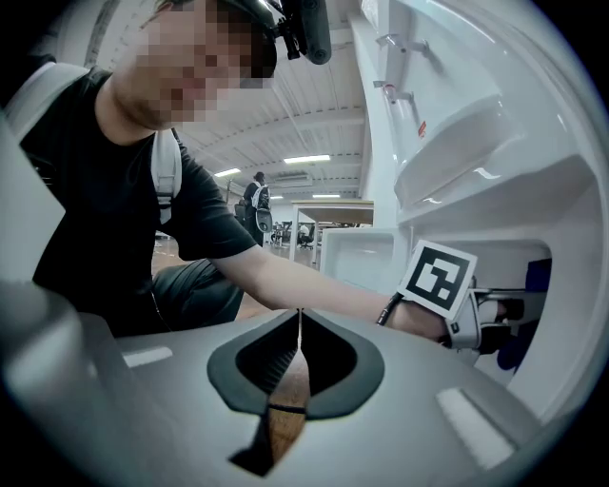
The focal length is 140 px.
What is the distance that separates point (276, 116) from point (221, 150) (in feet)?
6.252

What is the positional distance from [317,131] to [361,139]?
107.8 centimetres

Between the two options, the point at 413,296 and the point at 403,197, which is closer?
the point at 413,296

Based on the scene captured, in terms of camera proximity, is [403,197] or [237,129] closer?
[403,197]

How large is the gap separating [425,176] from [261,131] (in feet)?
12.459

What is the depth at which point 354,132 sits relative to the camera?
274.2 centimetres

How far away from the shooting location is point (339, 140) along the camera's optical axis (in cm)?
309.9

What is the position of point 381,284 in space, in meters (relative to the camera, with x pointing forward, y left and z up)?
(0.350, -0.208, -0.121)

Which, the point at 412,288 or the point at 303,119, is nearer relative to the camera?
the point at 412,288

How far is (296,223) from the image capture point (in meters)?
1.516

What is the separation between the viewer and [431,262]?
0.393 ft

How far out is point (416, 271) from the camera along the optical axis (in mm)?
130

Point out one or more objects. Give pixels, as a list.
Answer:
- cabinet (504, 256)

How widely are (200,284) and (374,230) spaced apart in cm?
46.0

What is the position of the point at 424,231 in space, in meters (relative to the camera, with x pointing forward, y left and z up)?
(0.218, -0.223, 0.015)

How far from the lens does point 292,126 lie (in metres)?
2.583

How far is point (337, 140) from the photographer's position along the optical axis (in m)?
3.119

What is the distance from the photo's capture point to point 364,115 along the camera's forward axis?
6.923 ft
